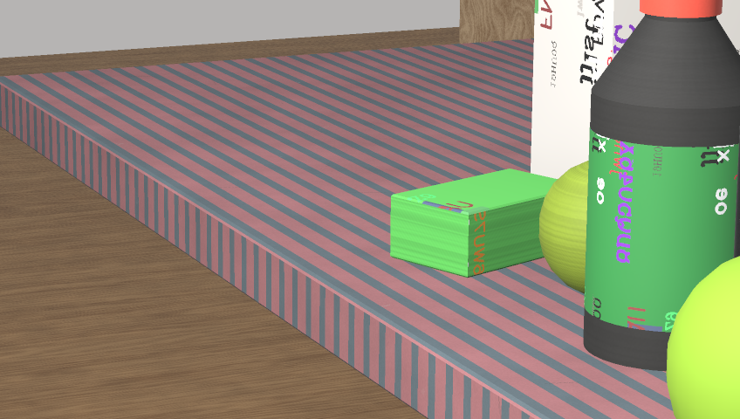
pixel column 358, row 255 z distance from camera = 100.0 centimeters
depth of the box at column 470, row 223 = 96.0 centimeters
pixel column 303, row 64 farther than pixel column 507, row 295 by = 50.9 centimeters
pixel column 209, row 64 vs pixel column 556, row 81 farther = Pixel column 209, row 64
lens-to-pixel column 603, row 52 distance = 101.1 centimeters
